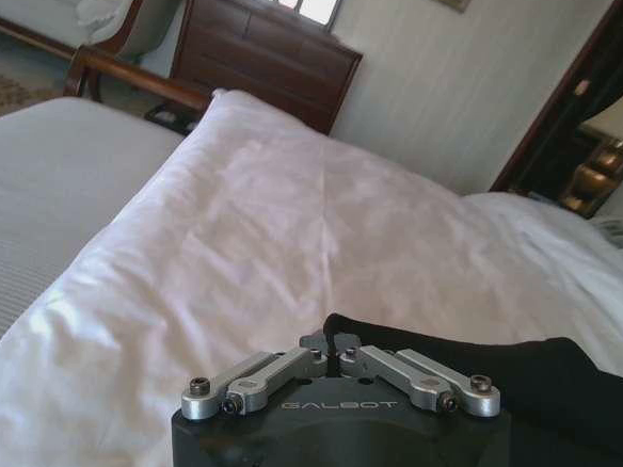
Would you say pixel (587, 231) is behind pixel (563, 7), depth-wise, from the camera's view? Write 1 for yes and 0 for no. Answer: 0
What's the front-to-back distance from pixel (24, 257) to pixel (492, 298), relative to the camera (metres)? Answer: 0.15 m
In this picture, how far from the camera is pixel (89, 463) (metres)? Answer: 0.29 m
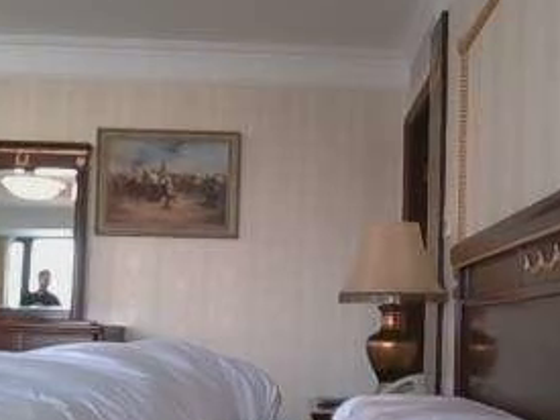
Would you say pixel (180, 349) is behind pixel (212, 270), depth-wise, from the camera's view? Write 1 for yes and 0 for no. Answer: 0
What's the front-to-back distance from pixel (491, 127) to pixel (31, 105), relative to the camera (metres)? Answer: 2.02 m
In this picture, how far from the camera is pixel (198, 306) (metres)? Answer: 4.40 m
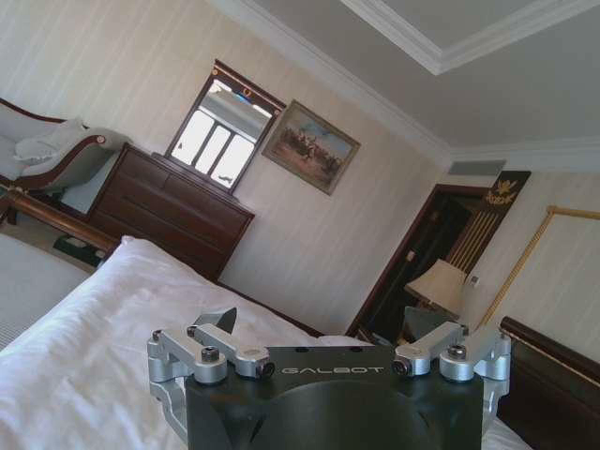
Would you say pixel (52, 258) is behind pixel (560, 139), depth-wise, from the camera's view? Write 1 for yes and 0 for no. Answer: 0
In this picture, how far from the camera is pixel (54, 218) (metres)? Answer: 1.49 m
